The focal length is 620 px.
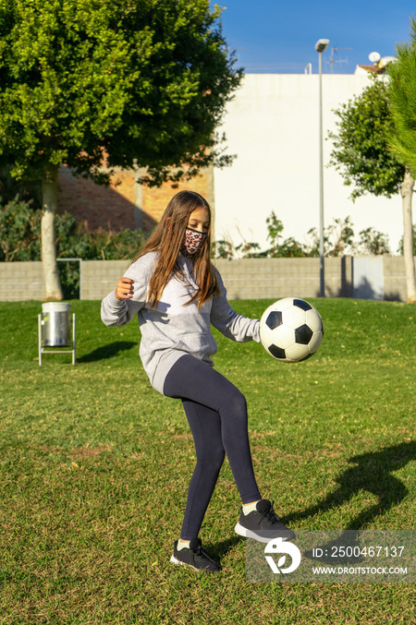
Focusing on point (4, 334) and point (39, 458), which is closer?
point (39, 458)

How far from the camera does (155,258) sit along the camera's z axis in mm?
3256

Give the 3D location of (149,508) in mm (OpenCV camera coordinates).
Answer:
(-384, 1283, 4042)

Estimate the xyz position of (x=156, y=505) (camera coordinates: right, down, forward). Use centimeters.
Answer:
(-34, 128, 410)

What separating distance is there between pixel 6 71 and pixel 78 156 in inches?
135

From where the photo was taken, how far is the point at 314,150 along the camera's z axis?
109 ft

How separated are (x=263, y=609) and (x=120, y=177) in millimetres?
30884

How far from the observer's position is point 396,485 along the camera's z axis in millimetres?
4370

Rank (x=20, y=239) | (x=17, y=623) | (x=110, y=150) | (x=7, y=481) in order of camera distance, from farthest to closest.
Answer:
(x=20, y=239) → (x=110, y=150) → (x=7, y=481) → (x=17, y=623)

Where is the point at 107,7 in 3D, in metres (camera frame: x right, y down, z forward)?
(-2.56, -7.78, 15.76)

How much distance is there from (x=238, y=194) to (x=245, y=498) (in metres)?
30.9

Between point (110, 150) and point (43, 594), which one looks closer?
point (43, 594)

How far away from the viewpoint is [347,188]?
33.6m

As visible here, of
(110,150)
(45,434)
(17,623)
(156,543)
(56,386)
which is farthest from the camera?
(110,150)

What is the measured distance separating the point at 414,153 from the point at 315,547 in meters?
6.44

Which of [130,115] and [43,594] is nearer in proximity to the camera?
[43,594]

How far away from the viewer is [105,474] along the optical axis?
4812 millimetres

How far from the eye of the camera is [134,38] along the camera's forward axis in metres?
16.1

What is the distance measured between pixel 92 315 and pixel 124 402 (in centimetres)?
872

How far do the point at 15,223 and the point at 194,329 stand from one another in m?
20.9

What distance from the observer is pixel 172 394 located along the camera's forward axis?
3.06 metres

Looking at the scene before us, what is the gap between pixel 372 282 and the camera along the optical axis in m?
23.1

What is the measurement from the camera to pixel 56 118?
52.1ft
